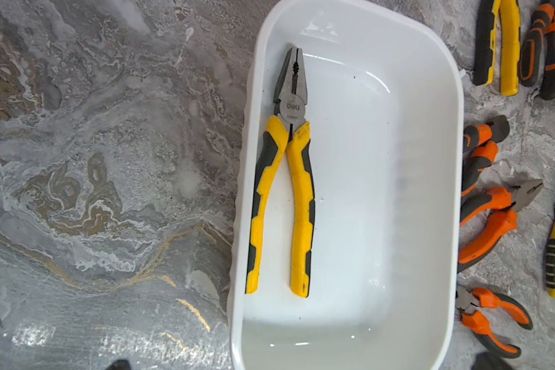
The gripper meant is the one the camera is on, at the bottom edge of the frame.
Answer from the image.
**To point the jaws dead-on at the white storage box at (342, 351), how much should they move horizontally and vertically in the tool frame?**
0.029 metres to the right, 0.145 metres down

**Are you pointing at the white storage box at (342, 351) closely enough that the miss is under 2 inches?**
No

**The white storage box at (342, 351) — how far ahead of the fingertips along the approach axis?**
0.116 metres

